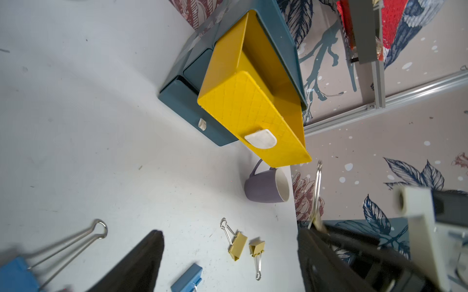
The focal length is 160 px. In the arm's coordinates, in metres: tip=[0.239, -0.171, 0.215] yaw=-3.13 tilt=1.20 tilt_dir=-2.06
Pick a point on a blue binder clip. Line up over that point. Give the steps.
Blue binder clip: pixel (194, 279)
Where the gripper would land: (105, 236)
Offset right in the picture ≈ 0.137 m
Offset up in the picture ≈ -0.059 m
Picture right, in the arm's axes = (cos(yaw), sin(yaw)) = (cos(-3.13), sin(-3.13)) = (-1.000, -0.012)
Picture up, in the arm's axes = (-sin(yaw), cos(yaw)) = (0.012, -1.000)
Move = offset right × picture right + offset up × picture up = 0.137 × (-1.000, -0.012) + (-0.059) × (0.012, -1.000) = (-0.138, 0.057) m
New position = tip + move = (0.239, -0.171) + (-0.138, 0.057) = (0.101, -0.114) m
Length of the move = √((-0.138)² + 0.057²) = 0.149 m
Lined up before the move (within 0.02 m)? 0.149 ≥ 0.02, so no
